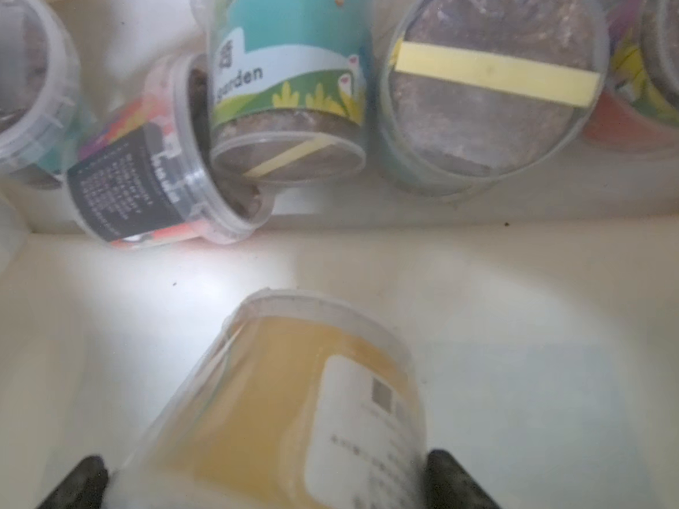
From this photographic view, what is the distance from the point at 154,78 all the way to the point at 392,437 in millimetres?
128

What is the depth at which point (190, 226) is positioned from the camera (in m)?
0.14

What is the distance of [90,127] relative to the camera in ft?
0.44

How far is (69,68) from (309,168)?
0.306 feet

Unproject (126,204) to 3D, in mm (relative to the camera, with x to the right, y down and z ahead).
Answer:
(-78, -17, 129)

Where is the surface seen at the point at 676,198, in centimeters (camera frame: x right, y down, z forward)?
(12.2, -1.9, 17.1)

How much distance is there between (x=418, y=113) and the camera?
120 mm

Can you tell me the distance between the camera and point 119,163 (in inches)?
4.88

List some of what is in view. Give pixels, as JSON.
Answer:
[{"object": "yellow-labelled jar", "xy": [290, 420]}]

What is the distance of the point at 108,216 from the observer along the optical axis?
130 mm

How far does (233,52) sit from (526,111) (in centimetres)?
8.5

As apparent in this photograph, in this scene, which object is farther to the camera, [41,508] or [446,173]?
[446,173]

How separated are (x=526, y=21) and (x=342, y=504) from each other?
0.392ft

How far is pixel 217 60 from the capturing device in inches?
4.76

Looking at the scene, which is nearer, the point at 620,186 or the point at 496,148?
the point at 496,148

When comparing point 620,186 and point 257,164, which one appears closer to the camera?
point 257,164

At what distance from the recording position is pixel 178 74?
12.5cm

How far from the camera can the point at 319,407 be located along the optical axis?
80 millimetres
